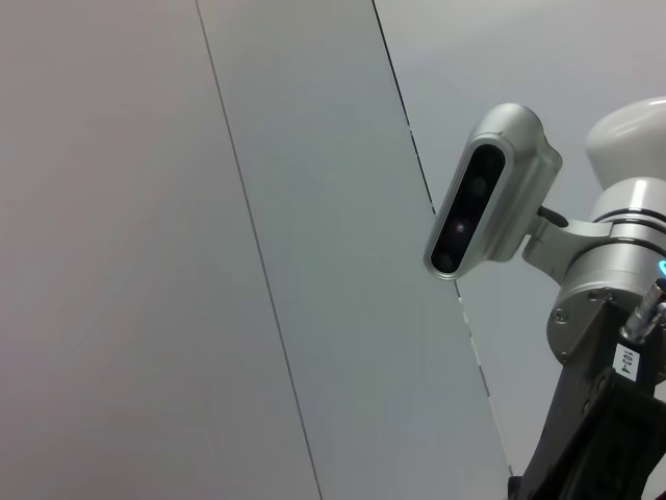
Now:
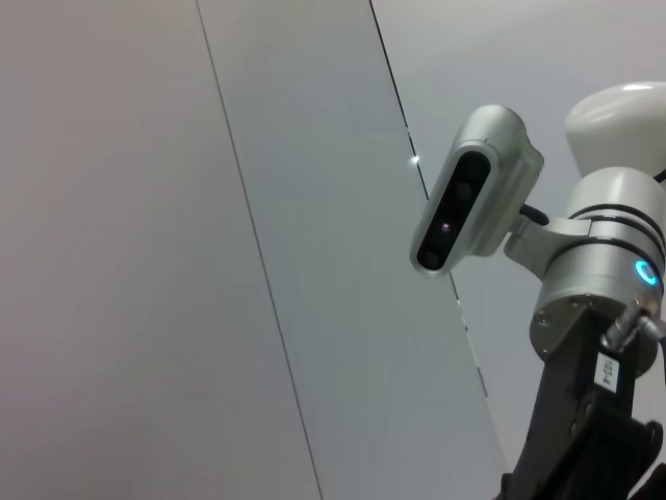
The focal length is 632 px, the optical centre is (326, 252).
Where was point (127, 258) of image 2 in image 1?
[121, 258]
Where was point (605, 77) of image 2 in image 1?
[610, 73]
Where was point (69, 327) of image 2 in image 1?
[60, 329]
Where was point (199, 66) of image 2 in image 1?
[196, 61]
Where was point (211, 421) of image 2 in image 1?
[208, 425]
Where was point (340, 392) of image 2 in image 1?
[341, 394]
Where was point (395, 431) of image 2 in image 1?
[398, 434]
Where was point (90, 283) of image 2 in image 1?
[82, 284]
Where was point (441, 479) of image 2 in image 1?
[444, 483]
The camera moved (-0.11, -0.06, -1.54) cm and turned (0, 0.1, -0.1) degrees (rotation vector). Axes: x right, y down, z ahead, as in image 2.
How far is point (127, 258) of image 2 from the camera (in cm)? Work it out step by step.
Match in image 1: (121, 258)
Lens distortion: small
Without the rotation = (121, 258) rotated by (0, -0.1, 0.1) degrees = (120, 258)
Parallax in x = 120 - 127 = -7 px, too small to triangulate
Estimated depth: about 53.2 cm
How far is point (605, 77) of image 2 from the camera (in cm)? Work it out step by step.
Match in image 1: (610, 73)
Lens distortion: small
Without the rotation = (610, 73) rotated by (0, -0.1, 0.1) degrees = (609, 74)
Parallax in x = 609 - 605 = 4 px, too small to triangulate
Estimated depth: about 85.9 cm
